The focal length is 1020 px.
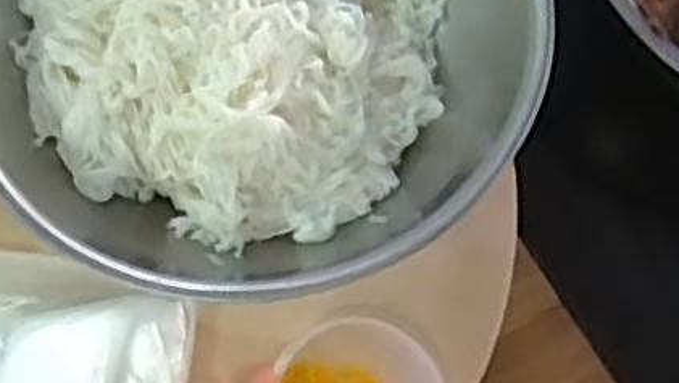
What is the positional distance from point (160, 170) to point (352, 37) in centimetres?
14.2

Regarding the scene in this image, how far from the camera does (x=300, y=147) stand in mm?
602

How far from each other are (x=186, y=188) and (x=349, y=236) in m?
0.103

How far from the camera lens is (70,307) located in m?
0.625

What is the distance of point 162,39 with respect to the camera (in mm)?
610

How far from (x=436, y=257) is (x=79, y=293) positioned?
225 millimetres

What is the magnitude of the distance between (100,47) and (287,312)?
0.667 feet

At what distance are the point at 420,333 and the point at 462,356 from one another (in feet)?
0.108

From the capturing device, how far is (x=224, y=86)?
1.946 feet

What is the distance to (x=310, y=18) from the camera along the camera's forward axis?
61.9 centimetres

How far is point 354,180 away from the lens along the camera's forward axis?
24.30 inches

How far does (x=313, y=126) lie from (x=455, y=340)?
168 millimetres

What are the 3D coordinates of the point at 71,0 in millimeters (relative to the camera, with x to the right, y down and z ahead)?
(-169, -120, 627)

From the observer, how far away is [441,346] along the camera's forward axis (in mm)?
658

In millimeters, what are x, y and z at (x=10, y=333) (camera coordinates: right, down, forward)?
(-203, 88, 619)

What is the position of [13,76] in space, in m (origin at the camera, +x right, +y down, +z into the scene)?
(-0.202, -0.071, 0.617)

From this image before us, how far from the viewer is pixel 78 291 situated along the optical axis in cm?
62.9

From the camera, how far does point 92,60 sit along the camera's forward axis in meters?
0.614
